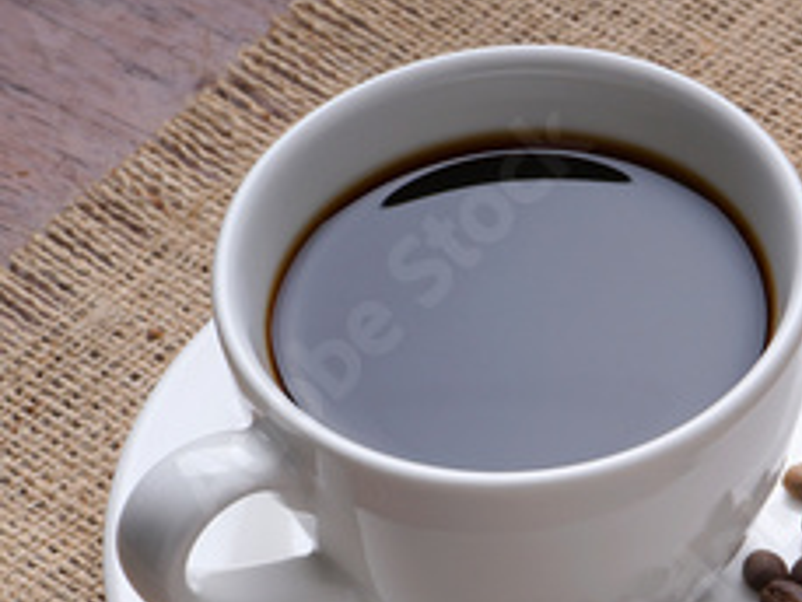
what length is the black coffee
approximately 7.7 centimeters
